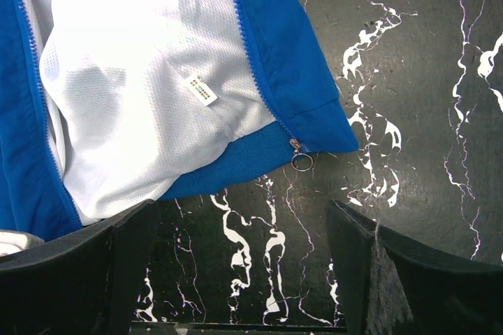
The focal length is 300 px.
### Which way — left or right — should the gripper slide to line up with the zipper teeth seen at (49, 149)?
Left.

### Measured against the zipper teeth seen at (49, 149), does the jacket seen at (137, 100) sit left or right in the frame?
Right.

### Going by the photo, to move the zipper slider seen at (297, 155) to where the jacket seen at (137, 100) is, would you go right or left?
Left.

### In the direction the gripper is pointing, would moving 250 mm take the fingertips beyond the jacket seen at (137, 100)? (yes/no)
Yes.

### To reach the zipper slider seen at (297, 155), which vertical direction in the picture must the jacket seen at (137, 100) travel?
Down.

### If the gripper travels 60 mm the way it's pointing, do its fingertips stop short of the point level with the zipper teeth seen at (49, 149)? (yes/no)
Yes.

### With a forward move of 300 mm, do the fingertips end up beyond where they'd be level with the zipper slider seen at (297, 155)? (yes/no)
Yes.

